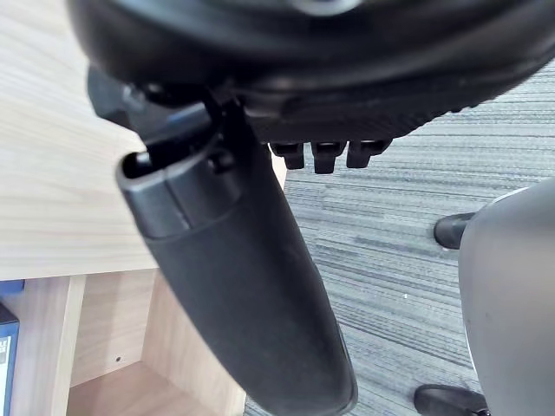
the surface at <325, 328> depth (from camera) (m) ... 0.069
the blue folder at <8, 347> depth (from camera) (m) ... 0.364
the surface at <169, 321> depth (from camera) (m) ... 0.760
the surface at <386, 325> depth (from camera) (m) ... 0.566
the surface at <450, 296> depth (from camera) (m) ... 0.517
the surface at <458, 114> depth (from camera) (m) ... 0.539
